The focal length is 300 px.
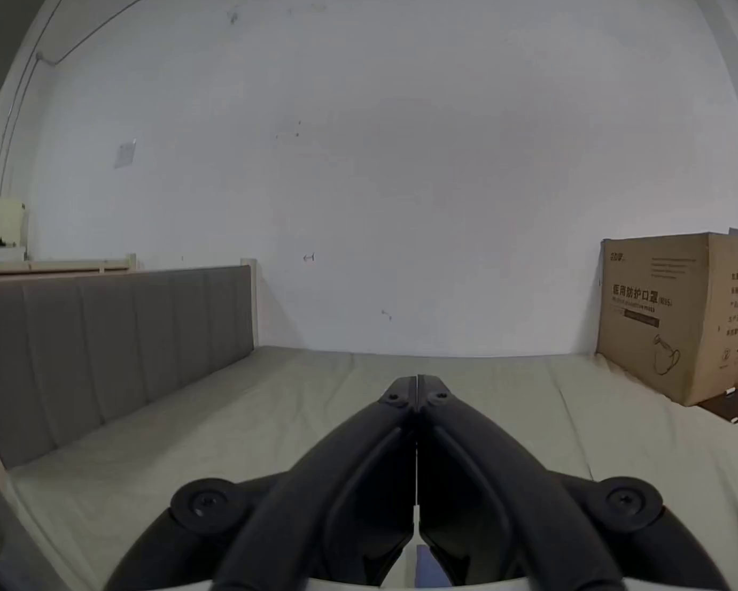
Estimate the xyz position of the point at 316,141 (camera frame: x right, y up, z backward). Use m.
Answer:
(-0.246, 0.653, -1.191)

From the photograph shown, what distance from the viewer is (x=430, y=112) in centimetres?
108.9

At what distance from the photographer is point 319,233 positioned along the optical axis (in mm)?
1240

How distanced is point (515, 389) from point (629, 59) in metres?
1.761

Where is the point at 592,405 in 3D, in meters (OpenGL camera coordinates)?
(0.599, -0.331, -0.658)

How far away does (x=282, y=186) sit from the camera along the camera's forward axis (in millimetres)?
1244

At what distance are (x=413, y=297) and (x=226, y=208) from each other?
37.42 inches

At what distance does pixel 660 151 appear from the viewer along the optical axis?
2.913 feet

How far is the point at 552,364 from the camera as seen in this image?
99.8 centimetres

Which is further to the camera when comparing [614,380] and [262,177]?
[262,177]

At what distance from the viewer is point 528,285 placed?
111.7cm

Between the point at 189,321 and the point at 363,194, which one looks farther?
the point at 363,194

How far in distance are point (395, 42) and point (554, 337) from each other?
4.983ft

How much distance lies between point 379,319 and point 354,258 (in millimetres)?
265

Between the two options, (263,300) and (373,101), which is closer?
(373,101)

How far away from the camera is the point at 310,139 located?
119.5cm

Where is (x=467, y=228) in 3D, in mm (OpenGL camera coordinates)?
(388, 260, -1131)

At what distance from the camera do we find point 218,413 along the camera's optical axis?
27.97 inches

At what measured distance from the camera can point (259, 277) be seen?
131.6cm

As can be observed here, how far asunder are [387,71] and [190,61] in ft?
4.102

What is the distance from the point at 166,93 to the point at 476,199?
1.875 metres
